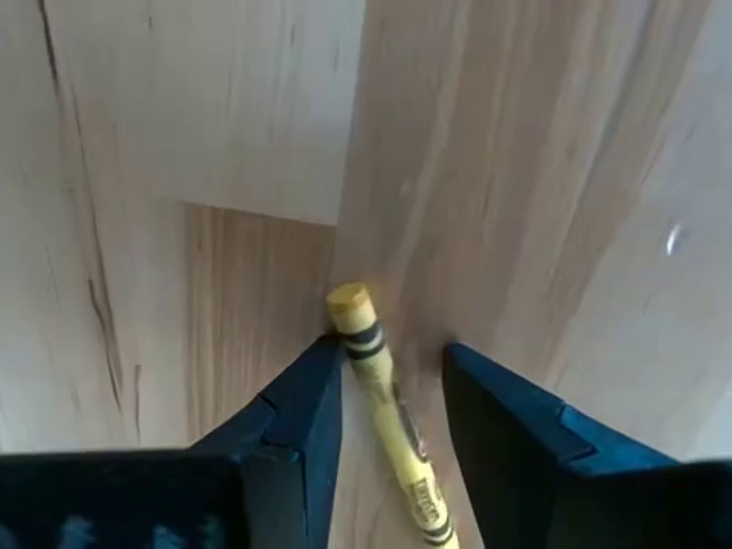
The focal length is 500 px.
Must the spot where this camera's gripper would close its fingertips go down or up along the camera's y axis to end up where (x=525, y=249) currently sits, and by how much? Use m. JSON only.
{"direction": "up", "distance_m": 0.023}

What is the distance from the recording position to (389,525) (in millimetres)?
133

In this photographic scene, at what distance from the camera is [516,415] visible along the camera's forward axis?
0.233 feet

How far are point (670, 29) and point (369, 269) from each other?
0.065 m

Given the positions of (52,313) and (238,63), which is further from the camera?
(52,313)

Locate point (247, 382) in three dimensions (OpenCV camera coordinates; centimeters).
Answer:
(-2.8, 2.6, 11.7)

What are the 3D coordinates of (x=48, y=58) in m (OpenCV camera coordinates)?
(-0.059, -0.040, 0.089)

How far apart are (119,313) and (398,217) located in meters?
0.068

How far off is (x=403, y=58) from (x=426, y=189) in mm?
23

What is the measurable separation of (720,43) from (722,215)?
0.098 ft

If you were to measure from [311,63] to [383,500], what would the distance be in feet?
0.346

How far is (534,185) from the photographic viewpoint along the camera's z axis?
0.091 meters

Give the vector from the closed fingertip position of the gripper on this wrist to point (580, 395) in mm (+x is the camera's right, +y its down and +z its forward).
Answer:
(39, 8, 1)

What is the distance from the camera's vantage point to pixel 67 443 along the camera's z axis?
0.436 feet

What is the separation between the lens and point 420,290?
0.103 meters

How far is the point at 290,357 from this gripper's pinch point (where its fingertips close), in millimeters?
26

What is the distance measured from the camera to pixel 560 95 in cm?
8.4

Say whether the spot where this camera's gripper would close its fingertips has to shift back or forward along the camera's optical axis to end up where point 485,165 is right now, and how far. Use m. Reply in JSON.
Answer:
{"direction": "back", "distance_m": 0.019}

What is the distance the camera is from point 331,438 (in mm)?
84

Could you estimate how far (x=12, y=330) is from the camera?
0.386 ft

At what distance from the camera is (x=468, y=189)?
93mm

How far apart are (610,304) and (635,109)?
0.124ft

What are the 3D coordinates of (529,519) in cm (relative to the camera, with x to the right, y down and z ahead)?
(2.2, 3.3, 6.7)

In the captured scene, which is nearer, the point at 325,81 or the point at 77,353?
the point at 325,81
